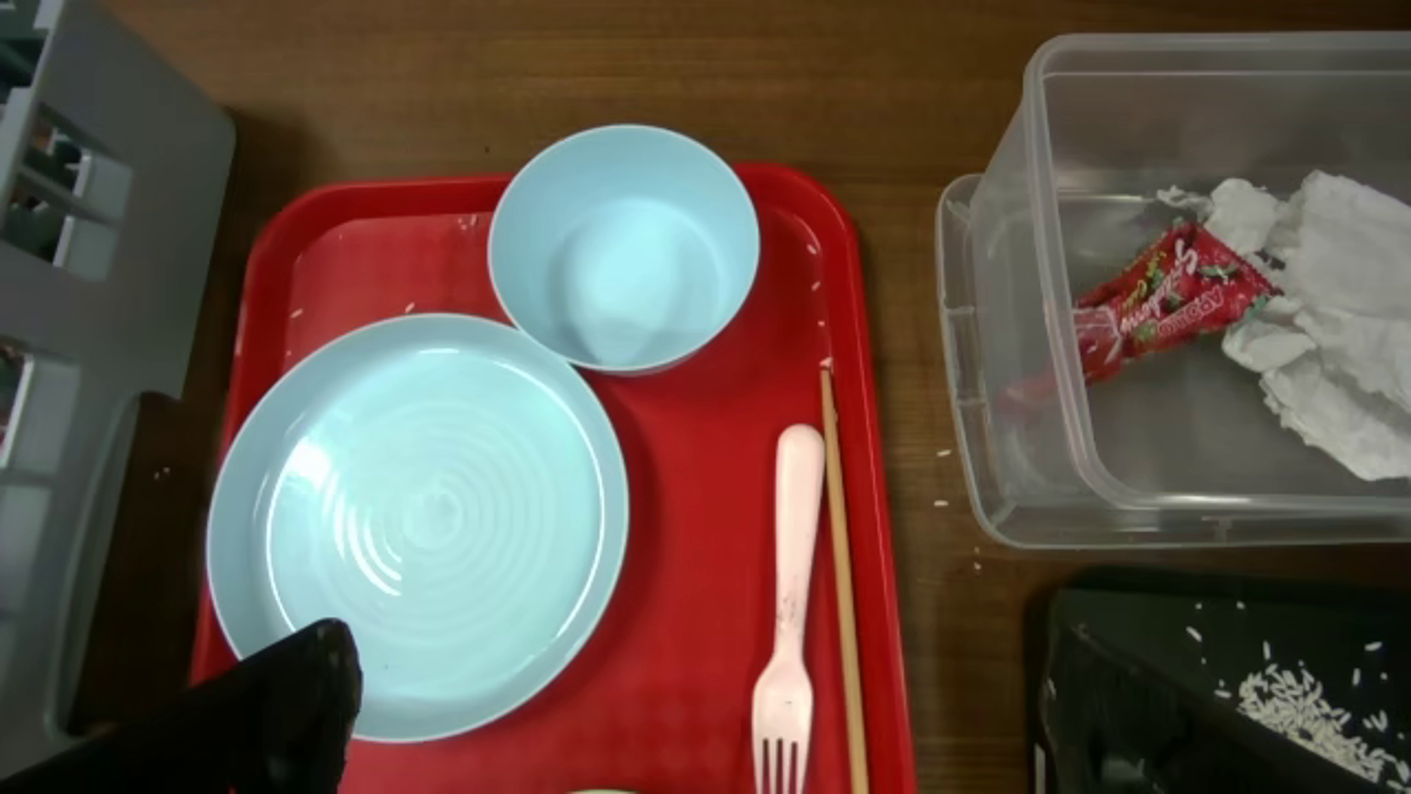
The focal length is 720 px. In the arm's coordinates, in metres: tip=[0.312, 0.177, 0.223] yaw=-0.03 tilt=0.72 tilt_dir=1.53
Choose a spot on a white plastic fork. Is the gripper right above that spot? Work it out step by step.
White plastic fork: pixel (781, 687)
Going straight down, the gripper lands at: (695, 622)
Gap right in the image ~ 0.037 m
Gap up in the image ~ -0.026 m
Image right, in the arm's axes = (cos(yaw), sin(yaw)) = (cos(-0.03), sin(-0.03)) = (1.000, -0.030)
Image up, in the arm's axes = (-sin(yaw), cos(yaw)) = (0.030, 1.000)
Move = gap right * image right + gap up * image up = 0.037 * (1.000, -0.030) + (-0.026) * (0.030, 1.000) = (0.036, -0.027) m
Target = tip + move = (0.312, 0.177) + (0.036, -0.027) = (0.348, 0.150) m
Length of the move = sqrt(0.036**2 + (-0.027)**2) = 0.045 m
Lined up (within 0.02 m)? 0.045 >= 0.02, so no
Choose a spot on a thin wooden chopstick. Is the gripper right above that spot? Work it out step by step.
Thin wooden chopstick: pixel (825, 373)
Going straight down, the gripper lands at: (695, 622)
Gap right in the image ~ 0.061 m
Gap up in the image ~ 0.114 m
Image right, in the arm's axes = (cos(yaw), sin(yaw)) = (cos(-0.03), sin(-0.03)) = (1.000, -0.030)
Image up, in the arm's axes = (-sin(yaw), cos(yaw)) = (0.030, 1.000)
Move = gap right * image right + gap up * image up = 0.061 * (1.000, -0.030) + 0.114 * (0.030, 1.000) = (0.064, 0.112) m
Target = tip + move = (0.312, 0.177) + (0.064, 0.112) = (0.376, 0.289) m
Length of the move = sqrt(0.064**2 + 0.112**2) = 0.129 m
Lined up (within 0.02 m)? 0.129 >= 0.02, so no
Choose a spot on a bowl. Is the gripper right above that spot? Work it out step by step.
Bowl: pixel (625, 228)
Going straight down, the gripper lands at: (695, 622)
Gap right in the image ~ -0.038 m
Gap up in the image ~ 0.190 m
Image right, in the arm's axes = (cos(yaw), sin(yaw)) = (cos(-0.03), sin(-0.03)) = (1.000, -0.030)
Image up, in the arm's axes = (-sin(yaw), cos(yaw)) = (0.030, 1.000)
Move = gap right * image right + gap up * image up = -0.038 * (1.000, -0.030) + 0.190 * (0.030, 1.000) = (-0.032, 0.191) m
Target = tip + move = (0.312, 0.177) + (-0.032, 0.191) = (0.280, 0.368) m
Length of the move = sqrt((-0.032)**2 + 0.191**2) = 0.194 m
Lined up (within 0.02 m)? 0.194 >= 0.02, so no
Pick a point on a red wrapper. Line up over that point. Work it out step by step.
Red wrapper: pixel (1187, 287)
Going straight down, the gripper lands at: (695, 622)
Gap right in the image ~ 0.231 m
Gap up in the image ~ 0.152 m
Image right, in the arm's axes = (cos(yaw), sin(yaw)) = (cos(-0.03), sin(-0.03)) = (1.000, -0.030)
Image up, in the arm's axes = (-sin(yaw), cos(yaw)) = (0.030, 1.000)
Move = gap right * image right + gap up * image up = 0.231 * (1.000, -0.030) + 0.152 * (0.030, 1.000) = (0.236, 0.145) m
Target = tip + move = (0.312, 0.177) + (0.236, 0.145) = (0.548, 0.322) m
Length of the move = sqrt(0.236**2 + 0.145**2) = 0.277 m
Lined up before moving (within 0.02 m)? 0.277 >= 0.02, so no
